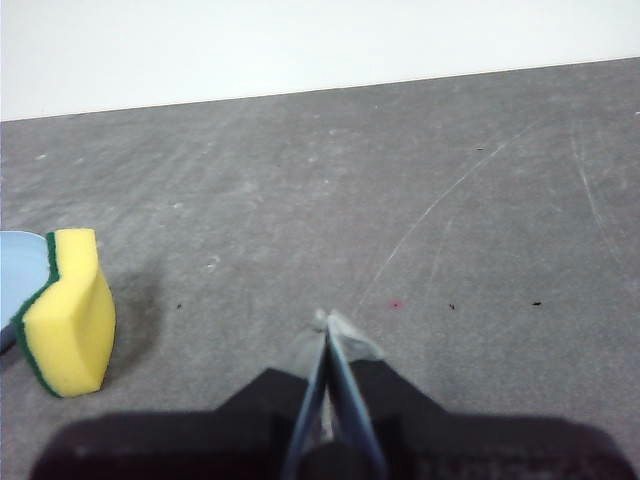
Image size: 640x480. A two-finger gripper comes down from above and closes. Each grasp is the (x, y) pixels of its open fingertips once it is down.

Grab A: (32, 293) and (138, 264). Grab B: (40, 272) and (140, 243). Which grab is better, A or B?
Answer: A

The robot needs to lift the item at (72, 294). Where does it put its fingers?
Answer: [[0, 354], [138, 316]]

